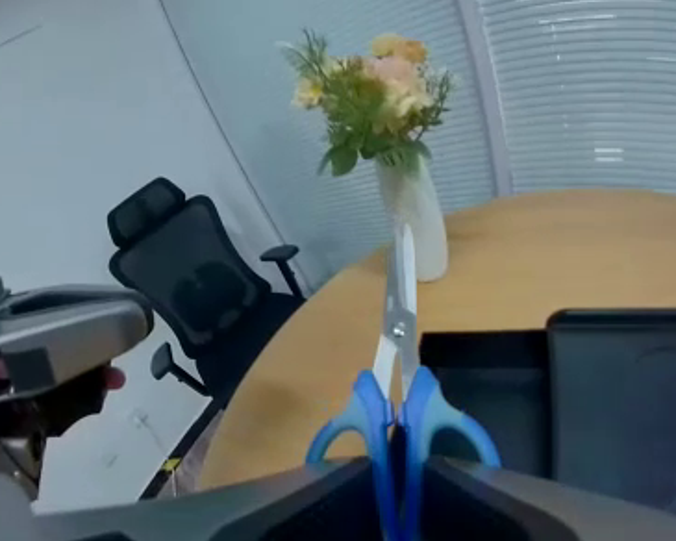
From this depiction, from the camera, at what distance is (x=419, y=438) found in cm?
9.2

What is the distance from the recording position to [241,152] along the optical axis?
1274 mm

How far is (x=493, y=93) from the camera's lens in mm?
571

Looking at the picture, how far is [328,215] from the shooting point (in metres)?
1.209

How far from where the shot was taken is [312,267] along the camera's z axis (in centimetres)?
152.6

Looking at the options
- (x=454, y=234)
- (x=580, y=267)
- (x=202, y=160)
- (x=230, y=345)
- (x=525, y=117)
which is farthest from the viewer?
(x=202, y=160)

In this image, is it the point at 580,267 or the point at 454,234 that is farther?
the point at 454,234

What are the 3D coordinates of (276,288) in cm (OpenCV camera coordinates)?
(-34.7, 9.4, 159.4)

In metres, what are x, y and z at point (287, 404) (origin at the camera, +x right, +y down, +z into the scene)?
(-0.064, 0.157, 0.309)

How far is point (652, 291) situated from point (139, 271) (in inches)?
59.68

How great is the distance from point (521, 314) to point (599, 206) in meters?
0.348

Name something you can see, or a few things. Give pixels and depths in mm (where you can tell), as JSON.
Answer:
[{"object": "scissors", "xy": [399, 312], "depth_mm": 123}, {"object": "container", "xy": [649, 406]}]

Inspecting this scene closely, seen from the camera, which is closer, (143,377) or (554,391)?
(554,391)

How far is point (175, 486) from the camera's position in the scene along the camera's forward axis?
1.123 m

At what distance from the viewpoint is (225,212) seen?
1.464 meters

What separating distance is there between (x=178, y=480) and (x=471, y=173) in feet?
6.133

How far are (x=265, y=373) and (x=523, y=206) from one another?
56.0 centimetres

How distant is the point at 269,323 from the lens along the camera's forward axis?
1141mm
